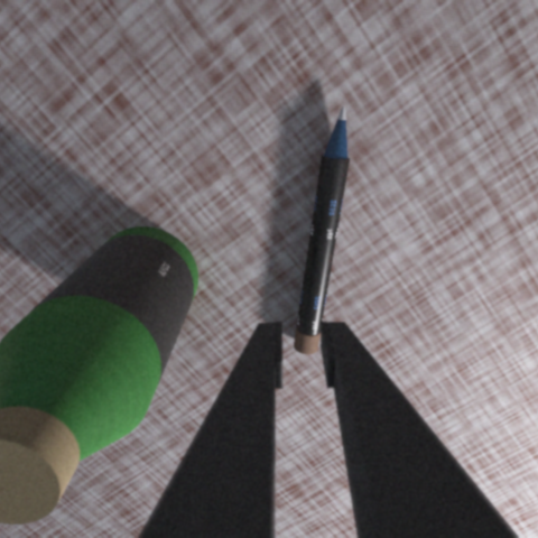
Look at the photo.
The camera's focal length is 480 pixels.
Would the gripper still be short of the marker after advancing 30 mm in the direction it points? Yes
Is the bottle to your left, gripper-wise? Yes
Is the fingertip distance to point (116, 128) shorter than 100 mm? No
